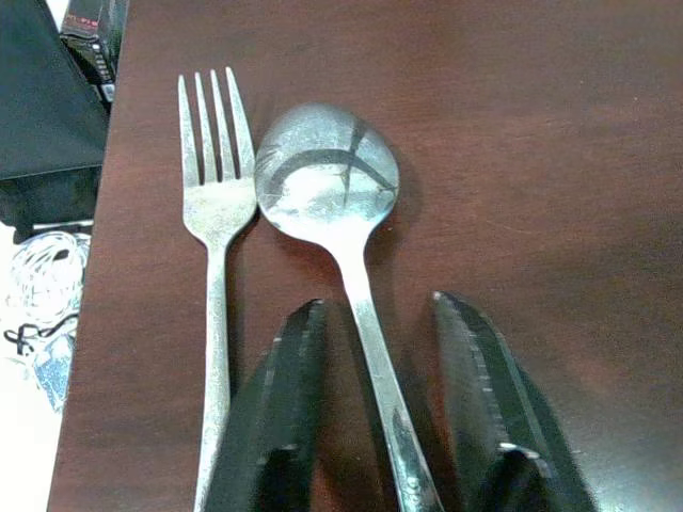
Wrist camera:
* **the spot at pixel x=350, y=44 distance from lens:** 0.151 m
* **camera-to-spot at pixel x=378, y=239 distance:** 0.117 m
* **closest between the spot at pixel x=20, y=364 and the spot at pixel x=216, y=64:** the spot at pixel x=216, y=64
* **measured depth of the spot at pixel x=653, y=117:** 0.127 m
